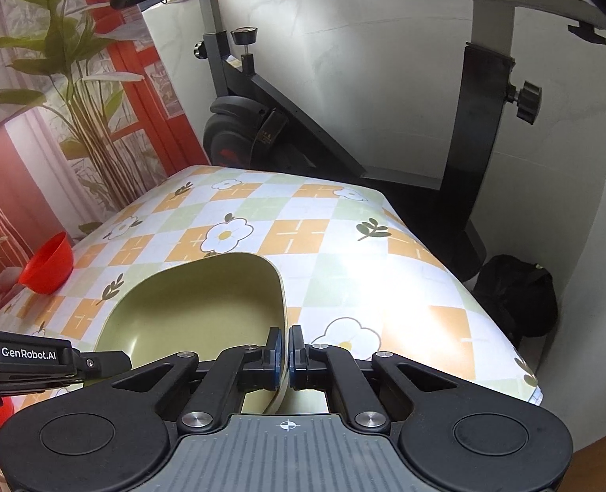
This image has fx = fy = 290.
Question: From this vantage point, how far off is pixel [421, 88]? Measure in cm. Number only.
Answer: 60.0

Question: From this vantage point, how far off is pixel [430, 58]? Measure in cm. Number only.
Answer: 53.3

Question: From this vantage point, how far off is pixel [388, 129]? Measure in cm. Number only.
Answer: 73.8

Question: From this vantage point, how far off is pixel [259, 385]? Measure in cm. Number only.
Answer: 8.9

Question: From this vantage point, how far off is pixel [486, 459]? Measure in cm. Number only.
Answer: 3.7

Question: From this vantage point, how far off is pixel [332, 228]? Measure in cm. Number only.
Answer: 26.2

